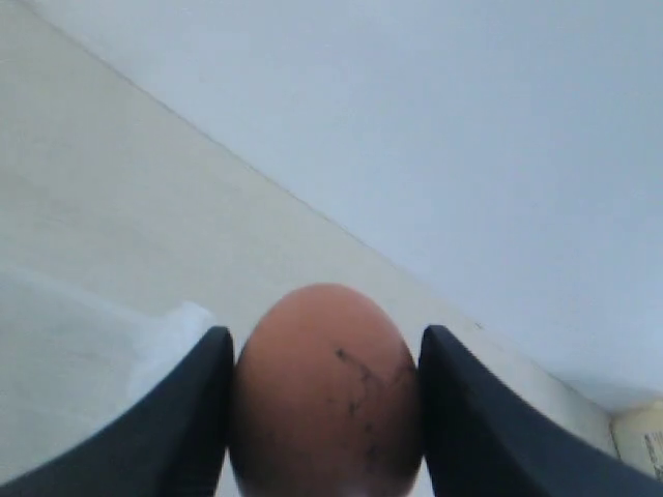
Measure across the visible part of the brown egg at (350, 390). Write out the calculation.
Physical size ≈ 3.8 cm
Opposite edges: (232, 390), (419, 390)
Size in the image = 419 - 232 = 187 px
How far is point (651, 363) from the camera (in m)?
0.84
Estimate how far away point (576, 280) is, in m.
0.68
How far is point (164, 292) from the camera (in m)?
0.39
